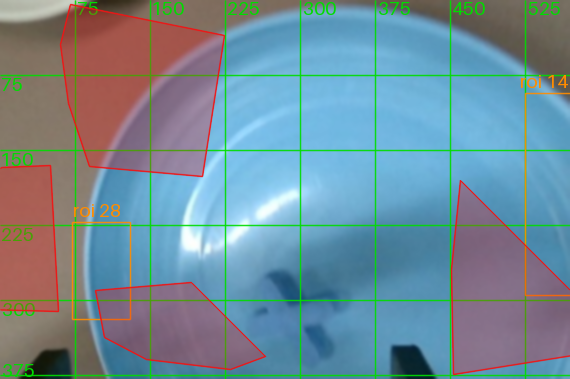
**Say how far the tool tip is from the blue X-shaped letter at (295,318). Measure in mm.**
51

